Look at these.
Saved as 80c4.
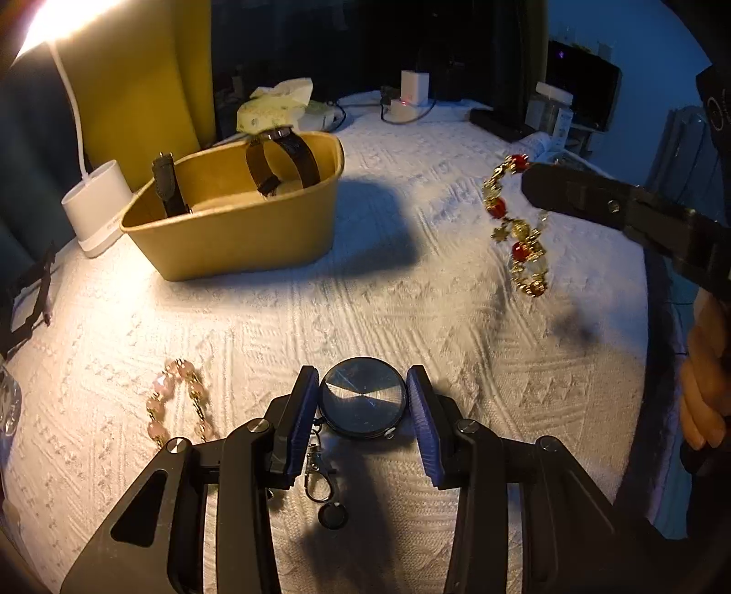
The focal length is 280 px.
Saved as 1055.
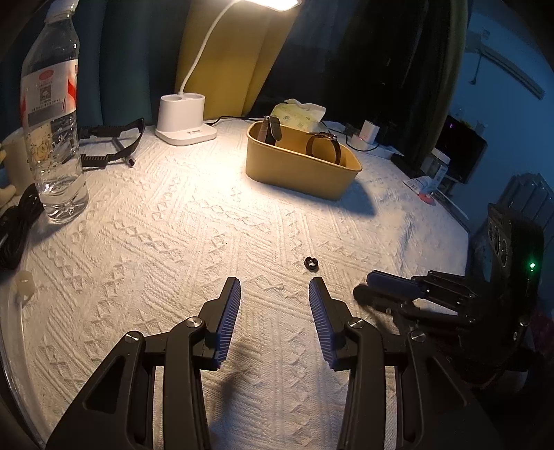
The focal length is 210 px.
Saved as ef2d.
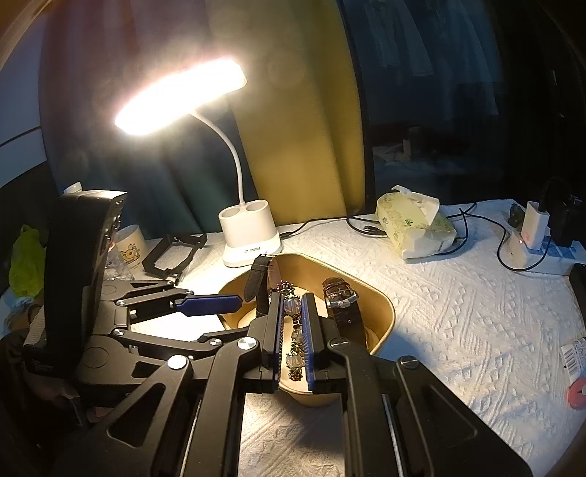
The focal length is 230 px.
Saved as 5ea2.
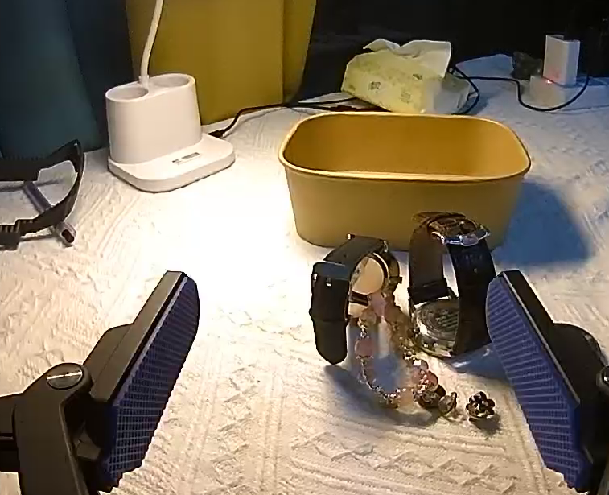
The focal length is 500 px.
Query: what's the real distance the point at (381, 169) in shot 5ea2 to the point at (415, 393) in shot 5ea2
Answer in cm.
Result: 22.6
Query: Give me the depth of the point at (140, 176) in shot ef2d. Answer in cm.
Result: 41.7
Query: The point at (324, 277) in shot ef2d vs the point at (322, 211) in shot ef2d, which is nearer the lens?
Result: point at (324, 277) in shot ef2d
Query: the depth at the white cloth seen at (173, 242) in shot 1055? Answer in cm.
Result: 17.0
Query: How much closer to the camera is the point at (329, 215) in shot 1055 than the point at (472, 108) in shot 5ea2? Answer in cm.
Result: 27.2
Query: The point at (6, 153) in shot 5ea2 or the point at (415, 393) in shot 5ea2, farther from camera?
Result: point at (6, 153) in shot 5ea2
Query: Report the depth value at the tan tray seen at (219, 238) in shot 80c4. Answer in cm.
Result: 14.7
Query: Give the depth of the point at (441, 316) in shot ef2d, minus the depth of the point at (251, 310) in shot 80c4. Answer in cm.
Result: 3.5
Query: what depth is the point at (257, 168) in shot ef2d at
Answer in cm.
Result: 39.6
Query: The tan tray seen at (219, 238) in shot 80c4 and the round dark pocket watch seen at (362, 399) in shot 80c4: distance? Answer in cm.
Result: 11.9
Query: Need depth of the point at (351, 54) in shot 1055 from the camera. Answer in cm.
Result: 67.9
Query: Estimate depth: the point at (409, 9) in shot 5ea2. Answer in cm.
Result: 66.3
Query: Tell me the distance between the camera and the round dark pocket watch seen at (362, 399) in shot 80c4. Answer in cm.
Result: 11.3
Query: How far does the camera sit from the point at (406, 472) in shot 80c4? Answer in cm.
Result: 10.3
